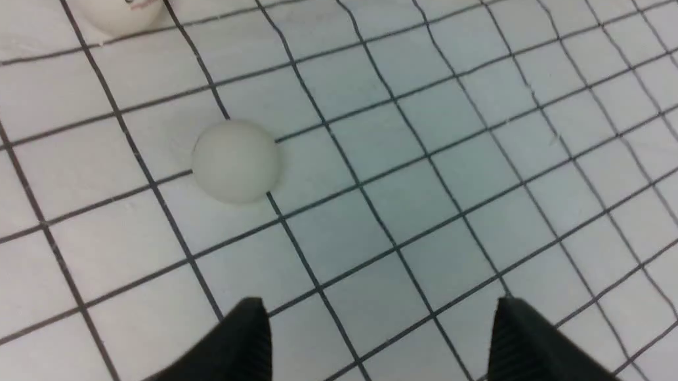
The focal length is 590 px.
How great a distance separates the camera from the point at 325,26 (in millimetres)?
356

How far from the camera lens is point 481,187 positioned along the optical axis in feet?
1.134

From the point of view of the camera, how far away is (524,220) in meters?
0.347

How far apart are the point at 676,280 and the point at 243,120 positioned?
0.284m

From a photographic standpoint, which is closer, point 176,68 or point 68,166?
point 68,166

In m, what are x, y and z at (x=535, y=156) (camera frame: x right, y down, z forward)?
(0.124, -0.022, 0.369)

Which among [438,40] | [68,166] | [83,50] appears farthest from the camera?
[438,40]

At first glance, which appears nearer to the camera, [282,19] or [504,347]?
[504,347]

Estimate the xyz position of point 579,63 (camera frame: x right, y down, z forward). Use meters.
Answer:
(0.172, -0.092, 0.419)

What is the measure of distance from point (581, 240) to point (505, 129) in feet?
0.271

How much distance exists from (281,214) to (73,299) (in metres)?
0.099

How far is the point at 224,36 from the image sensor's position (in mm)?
330

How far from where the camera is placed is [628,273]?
35.6 centimetres

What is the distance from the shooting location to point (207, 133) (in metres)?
0.297

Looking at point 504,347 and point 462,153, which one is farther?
point 462,153

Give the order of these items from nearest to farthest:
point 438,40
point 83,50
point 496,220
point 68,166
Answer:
point 68,166 → point 83,50 → point 496,220 → point 438,40

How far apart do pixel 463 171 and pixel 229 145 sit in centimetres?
13.7

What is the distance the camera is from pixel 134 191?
0.280 meters

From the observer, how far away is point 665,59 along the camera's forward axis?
45.4cm

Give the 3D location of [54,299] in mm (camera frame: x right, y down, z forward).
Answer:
(-117, 45, 252)

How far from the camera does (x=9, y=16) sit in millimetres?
295

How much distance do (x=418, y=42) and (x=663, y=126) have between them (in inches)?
7.74

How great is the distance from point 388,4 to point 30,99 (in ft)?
0.700
